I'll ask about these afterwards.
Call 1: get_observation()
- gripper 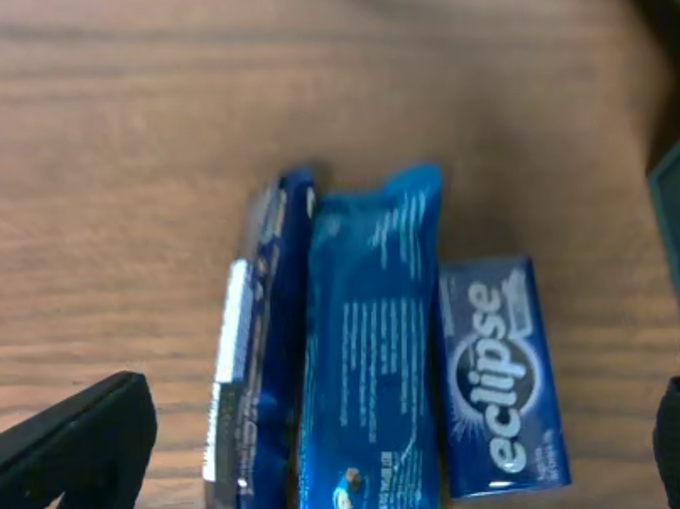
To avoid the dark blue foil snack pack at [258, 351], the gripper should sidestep right.
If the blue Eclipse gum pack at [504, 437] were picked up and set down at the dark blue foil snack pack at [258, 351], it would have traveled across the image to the left.
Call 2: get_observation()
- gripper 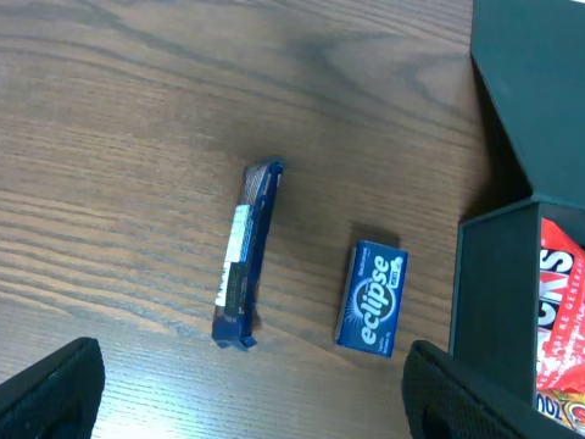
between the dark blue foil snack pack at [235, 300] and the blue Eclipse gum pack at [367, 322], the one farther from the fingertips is the blue Eclipse gum pack.
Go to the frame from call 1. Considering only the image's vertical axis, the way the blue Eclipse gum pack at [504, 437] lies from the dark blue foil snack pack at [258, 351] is down.
